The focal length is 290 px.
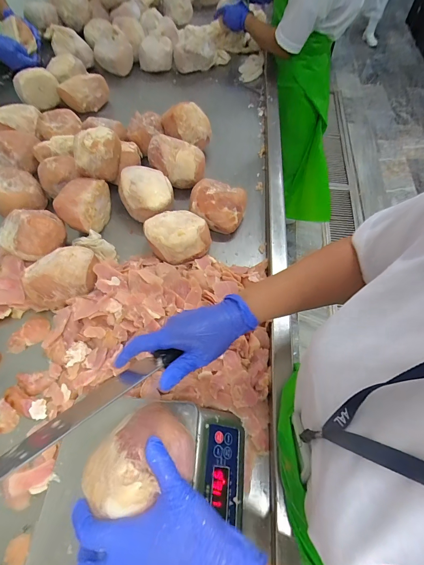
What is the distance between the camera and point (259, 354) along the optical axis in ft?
1.759

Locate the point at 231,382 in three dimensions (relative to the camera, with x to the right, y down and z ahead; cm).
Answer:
(3.4, 17.5, 50.8)

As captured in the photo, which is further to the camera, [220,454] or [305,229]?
[305,229]

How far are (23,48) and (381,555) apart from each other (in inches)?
64.04

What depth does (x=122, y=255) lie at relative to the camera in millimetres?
720

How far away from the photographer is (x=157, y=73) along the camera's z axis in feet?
3.938

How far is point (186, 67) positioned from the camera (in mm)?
1224

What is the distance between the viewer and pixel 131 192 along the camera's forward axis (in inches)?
27.22

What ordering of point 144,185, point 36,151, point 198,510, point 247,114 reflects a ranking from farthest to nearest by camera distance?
point 247,114 → point 36,151 → point 144,185 → point 198,510

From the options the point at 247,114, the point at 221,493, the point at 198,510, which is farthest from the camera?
the point at 247,114

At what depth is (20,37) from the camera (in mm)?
1119

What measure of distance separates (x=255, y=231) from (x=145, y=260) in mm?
268

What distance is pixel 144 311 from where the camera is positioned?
21.72 inches

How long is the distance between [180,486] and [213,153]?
89.5 centimetres

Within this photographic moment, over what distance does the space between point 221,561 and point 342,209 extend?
206.8 cm

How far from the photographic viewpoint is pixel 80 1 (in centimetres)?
119.5

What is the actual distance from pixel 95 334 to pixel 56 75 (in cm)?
102.3

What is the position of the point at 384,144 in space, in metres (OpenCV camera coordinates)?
(1.224, -0.982, 2.073)

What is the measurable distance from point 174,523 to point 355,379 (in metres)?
0.208

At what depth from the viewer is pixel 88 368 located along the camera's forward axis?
528 millimetres

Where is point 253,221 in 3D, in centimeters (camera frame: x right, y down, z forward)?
(10.1, -14.8, 71.1)

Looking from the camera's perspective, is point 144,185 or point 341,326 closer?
point 341,326

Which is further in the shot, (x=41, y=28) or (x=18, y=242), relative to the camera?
(x=41, y=28)
